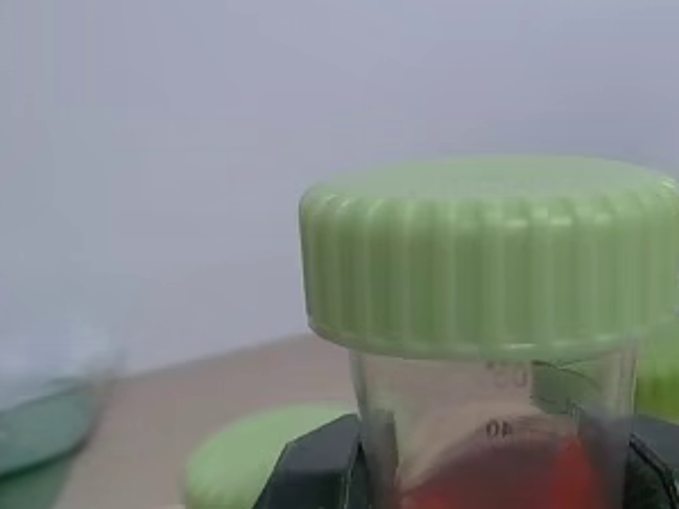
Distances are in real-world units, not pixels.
As the crow flies, the point at x=424, y=351 to the point at x=87, y=385 is 0.503 metres.
Between the point at x=87, y=385 and the point at x=193, y=494, the one that lies farther from the camera is the point at x=87, y=385.
From where the picture was taken, the point at x=19, y=453 is about 0.491 metres away.
Looking through the camera, the point at x=424, y=351 is about 0.069 metres away.
The point at x=537, y=227 lies at roughly 0.065 metres from the camera.
The point at x=329, y=265 and the point at x=193, y=494 are 0.087 metres apart.
